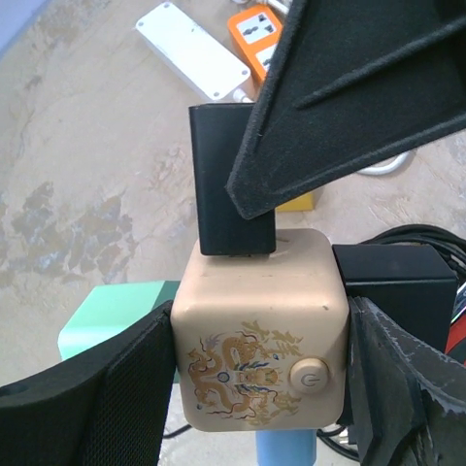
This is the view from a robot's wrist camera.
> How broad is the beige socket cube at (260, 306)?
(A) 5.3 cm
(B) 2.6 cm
(A) 5.3 cm
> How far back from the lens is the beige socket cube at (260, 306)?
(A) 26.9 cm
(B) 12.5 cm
(B) 12.5 cm
